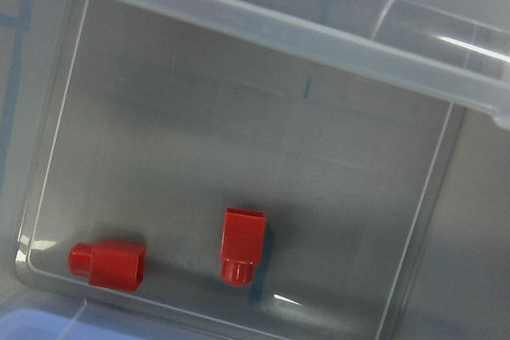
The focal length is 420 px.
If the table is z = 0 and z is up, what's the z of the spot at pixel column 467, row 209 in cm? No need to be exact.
0 centimeters

